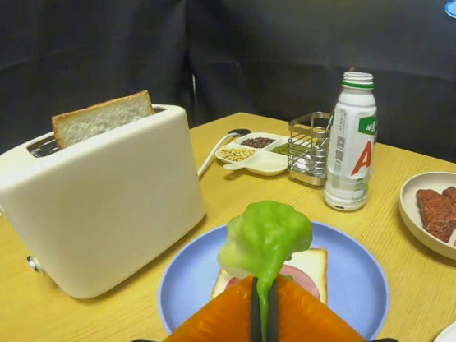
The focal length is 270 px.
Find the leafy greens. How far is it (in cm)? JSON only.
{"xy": [265, 238], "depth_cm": 14.6}
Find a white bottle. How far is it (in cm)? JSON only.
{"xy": [351, 145], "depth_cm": 30.9}
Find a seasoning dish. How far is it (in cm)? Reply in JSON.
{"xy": [251, 155], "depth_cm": 47.9}
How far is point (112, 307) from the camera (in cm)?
20.7
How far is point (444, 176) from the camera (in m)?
0.378
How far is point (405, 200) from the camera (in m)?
0.345
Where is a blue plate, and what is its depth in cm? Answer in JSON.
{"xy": [361, 284], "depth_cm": 22.0}
